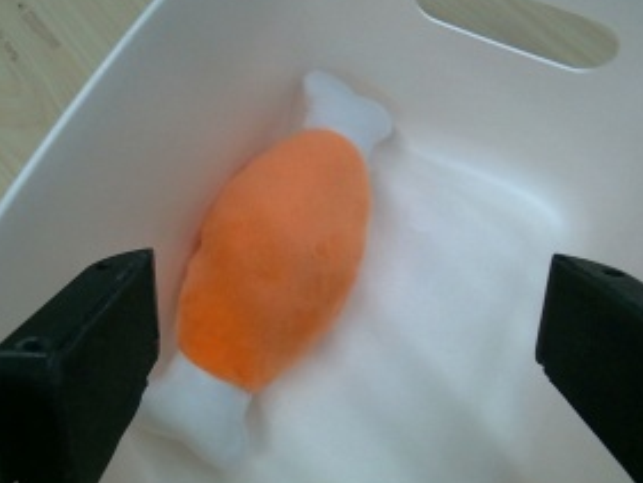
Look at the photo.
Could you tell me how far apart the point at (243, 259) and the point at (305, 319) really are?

roughly 3.8 cm

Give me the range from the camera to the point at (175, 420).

Roughly 19.9 cm from the viewpoint.

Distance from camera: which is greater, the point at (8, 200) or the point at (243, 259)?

The farther one is the point at (243, 259).

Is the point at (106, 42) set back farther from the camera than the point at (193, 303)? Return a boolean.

true

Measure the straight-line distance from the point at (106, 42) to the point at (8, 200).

~24.9 cm

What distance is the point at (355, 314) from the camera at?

The depth is 25.9 cm.

